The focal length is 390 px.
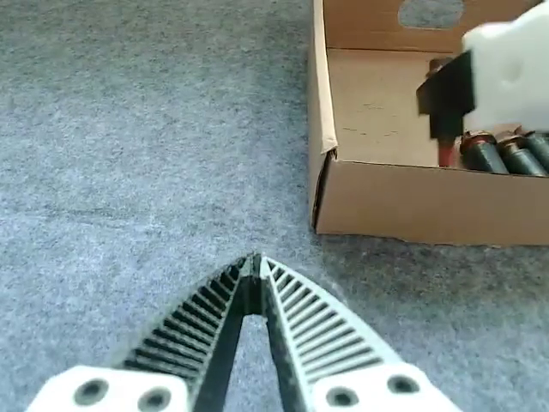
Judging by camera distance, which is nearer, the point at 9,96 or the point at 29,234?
the point at 29,234

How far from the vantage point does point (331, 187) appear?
171mm

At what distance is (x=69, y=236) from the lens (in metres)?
0.208

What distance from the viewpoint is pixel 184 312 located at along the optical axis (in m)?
0.098

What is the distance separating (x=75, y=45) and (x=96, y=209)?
171mm

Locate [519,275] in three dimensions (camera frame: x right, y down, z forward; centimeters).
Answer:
(12.5, 3.6, 19.9)

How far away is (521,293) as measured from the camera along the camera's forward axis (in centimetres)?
19.3

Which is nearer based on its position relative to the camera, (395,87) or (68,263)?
(68,263)

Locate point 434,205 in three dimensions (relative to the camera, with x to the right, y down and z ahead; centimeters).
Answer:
(7.3, 0.0, 17.7)

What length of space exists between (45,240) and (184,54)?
17.9 cm

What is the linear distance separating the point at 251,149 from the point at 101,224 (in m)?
0.099

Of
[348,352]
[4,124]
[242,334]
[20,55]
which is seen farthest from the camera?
[20,55]

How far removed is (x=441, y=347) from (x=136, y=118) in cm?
22.7

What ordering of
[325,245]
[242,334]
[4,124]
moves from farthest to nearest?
[4,124] > [325,245] > [242,334]

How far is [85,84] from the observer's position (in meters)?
0.284

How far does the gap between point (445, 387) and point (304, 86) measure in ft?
0.694

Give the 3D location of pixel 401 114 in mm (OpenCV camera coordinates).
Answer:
(87, -63, 265)

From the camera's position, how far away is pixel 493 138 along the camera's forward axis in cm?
22.5

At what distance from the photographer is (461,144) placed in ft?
0.775

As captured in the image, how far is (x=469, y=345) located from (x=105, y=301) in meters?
0.172

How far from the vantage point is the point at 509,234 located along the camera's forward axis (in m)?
0.195

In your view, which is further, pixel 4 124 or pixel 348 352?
pixel 4 124

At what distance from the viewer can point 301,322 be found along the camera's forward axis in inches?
3.78
